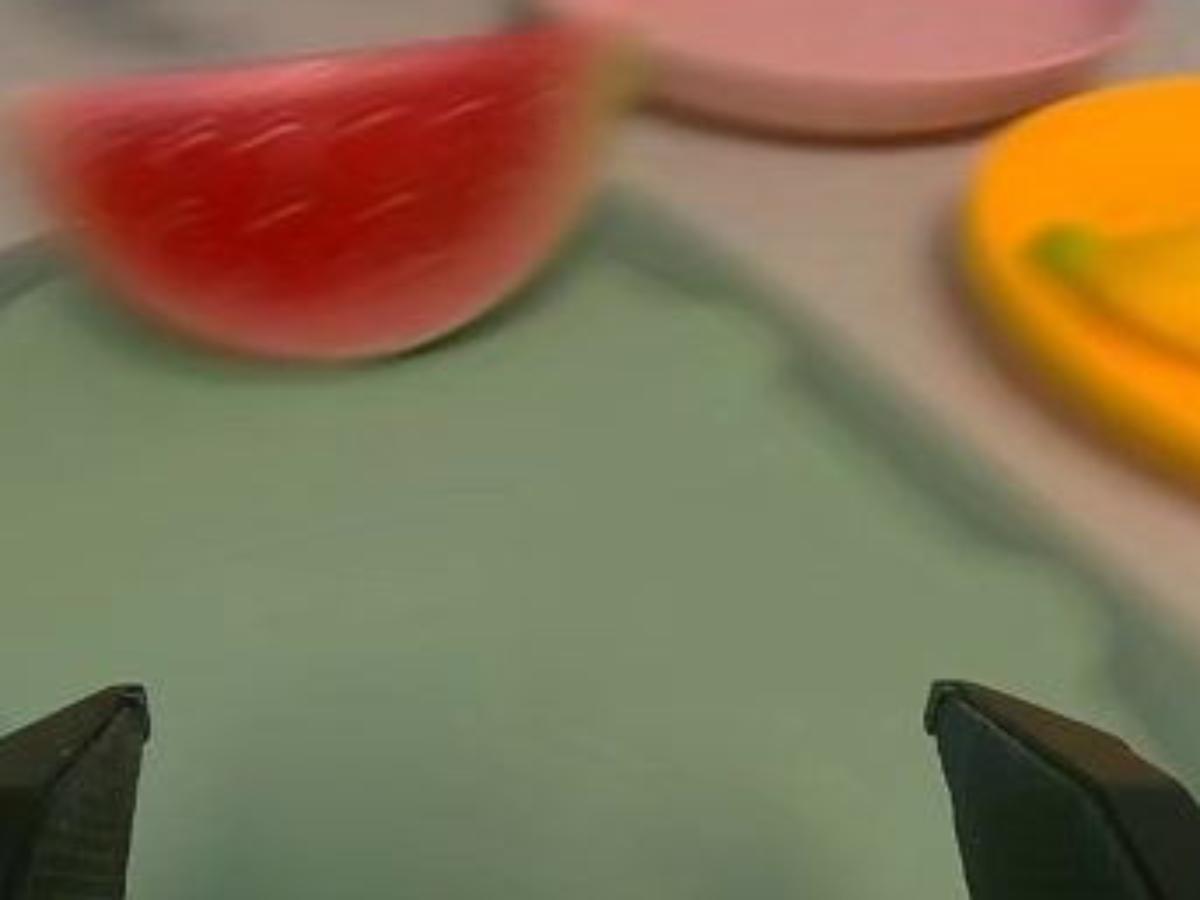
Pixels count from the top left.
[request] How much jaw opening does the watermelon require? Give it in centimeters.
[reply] 6.1 centimetres.
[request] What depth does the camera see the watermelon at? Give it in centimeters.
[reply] 28.5 centimetres.
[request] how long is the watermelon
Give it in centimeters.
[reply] 11.1 centimetres.
